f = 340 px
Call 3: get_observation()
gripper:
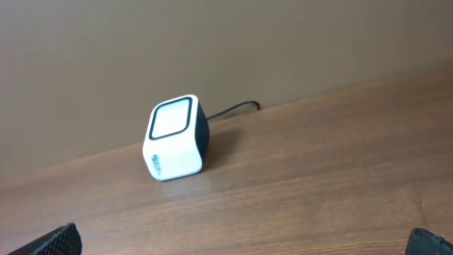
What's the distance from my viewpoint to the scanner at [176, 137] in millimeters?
512mm.
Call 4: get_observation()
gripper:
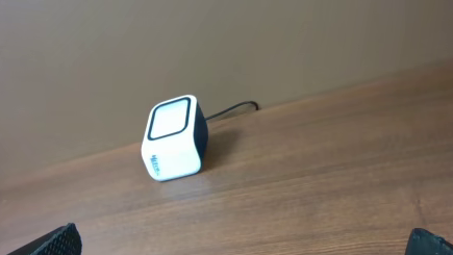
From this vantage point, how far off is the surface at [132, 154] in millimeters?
676mm.
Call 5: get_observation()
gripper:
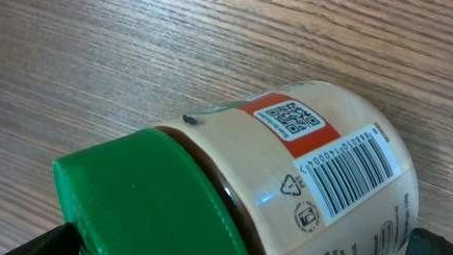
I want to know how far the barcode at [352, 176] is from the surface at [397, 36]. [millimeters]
66mm.
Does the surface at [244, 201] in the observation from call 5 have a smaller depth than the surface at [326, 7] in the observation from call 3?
Yes.
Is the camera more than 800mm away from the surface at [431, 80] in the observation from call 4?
No.
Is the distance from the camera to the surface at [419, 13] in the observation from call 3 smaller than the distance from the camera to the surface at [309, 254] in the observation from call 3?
No.
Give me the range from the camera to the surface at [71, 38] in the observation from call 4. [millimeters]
636mm.
